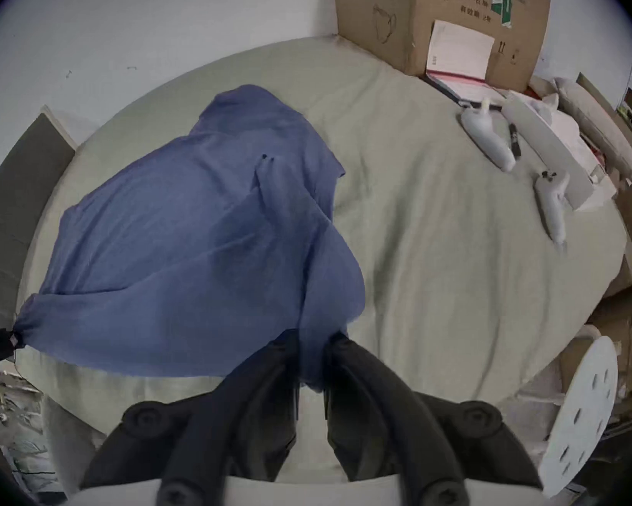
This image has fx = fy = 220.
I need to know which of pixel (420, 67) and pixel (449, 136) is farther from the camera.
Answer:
pixel (420, 67)
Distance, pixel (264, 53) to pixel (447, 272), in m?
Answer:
0.850 metres
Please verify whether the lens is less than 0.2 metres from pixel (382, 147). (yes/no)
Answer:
no
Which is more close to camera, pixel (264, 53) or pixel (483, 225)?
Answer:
pixel (483, 225)
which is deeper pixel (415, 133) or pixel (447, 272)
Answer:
pixel (415, 133)
